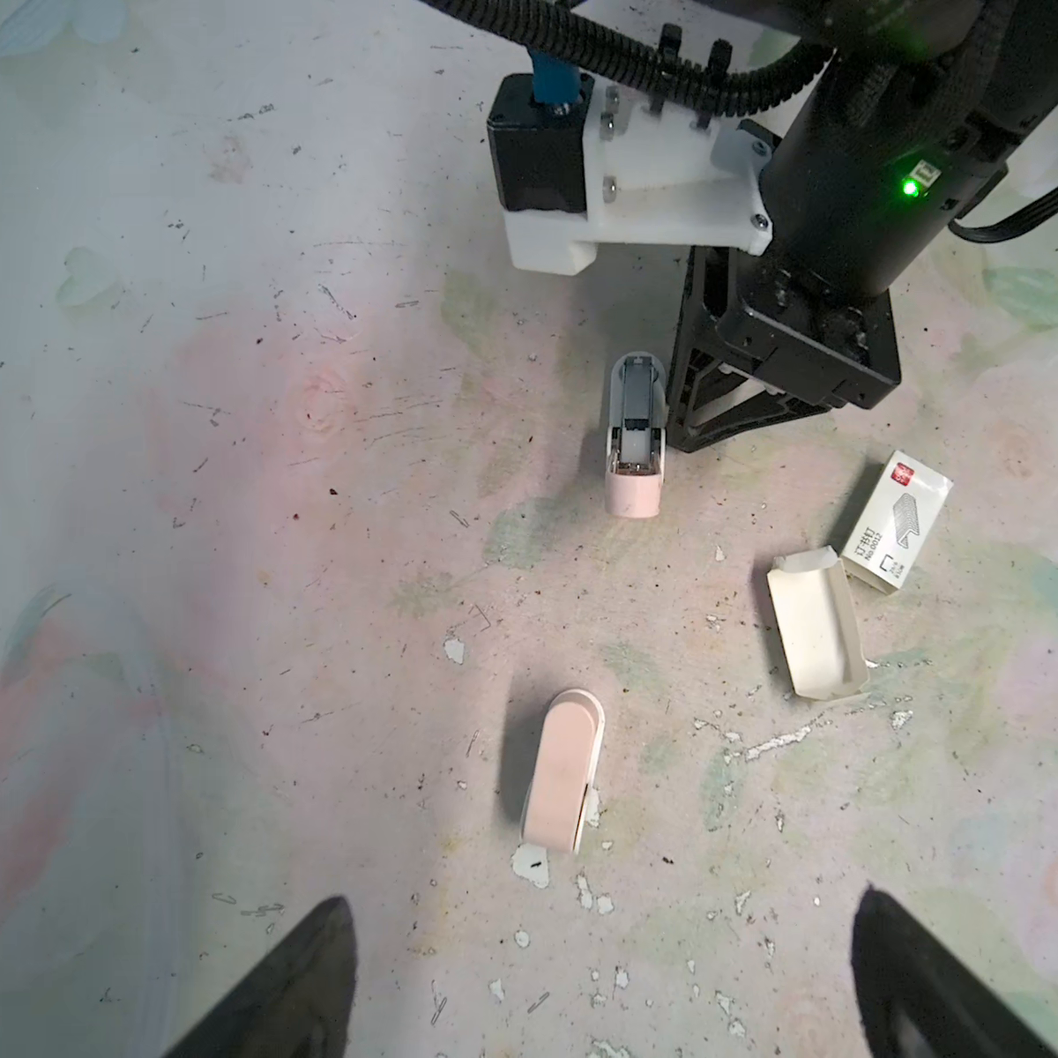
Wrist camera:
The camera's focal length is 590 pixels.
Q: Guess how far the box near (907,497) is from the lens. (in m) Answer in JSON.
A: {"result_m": 0.273}
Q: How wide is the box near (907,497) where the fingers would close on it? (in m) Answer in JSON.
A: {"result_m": 0.030}
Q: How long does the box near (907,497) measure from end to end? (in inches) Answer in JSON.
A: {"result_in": 2.3}
